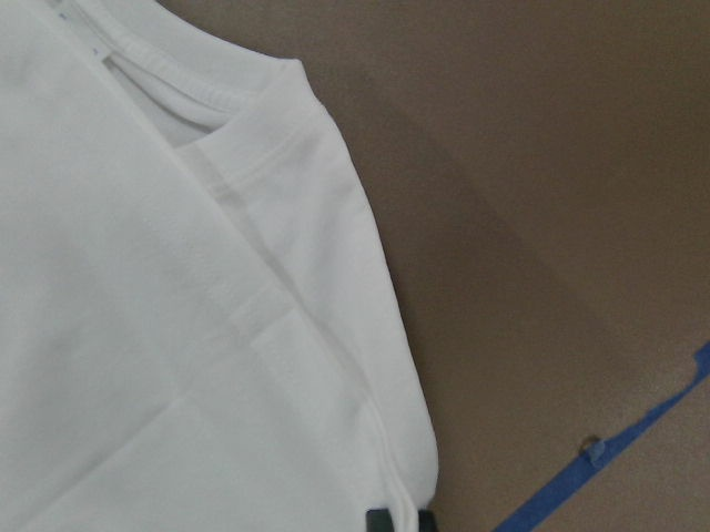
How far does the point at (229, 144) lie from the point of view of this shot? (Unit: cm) 20.8 centimetres
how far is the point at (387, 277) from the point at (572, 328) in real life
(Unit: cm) 8.1 centimetres
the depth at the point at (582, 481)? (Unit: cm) 20.7 centimetres
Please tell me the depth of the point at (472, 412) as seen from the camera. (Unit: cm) 20.9 centimetres
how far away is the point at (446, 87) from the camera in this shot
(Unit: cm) 21.5 centimetres
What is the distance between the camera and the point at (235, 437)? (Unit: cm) 19.6 centimetres
